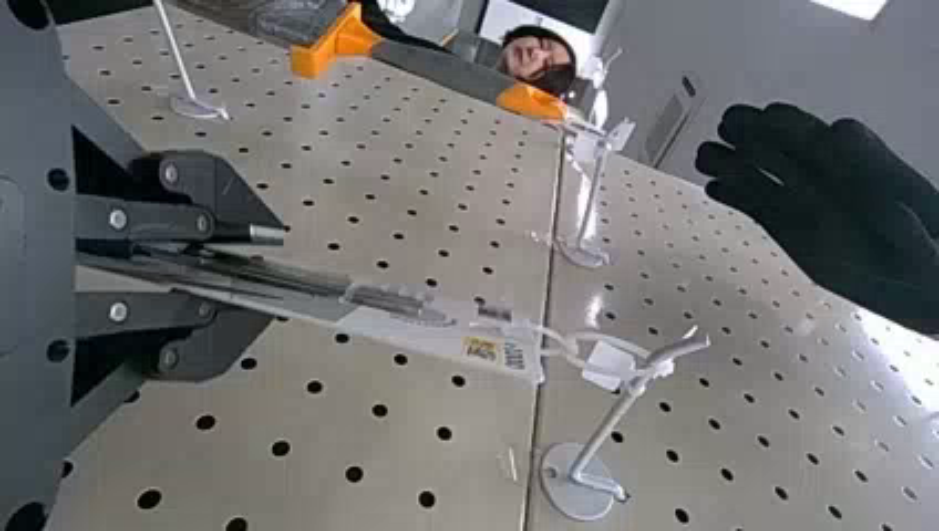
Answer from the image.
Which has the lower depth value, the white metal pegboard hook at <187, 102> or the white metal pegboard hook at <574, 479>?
white metal pegboard hook at <574, 479>

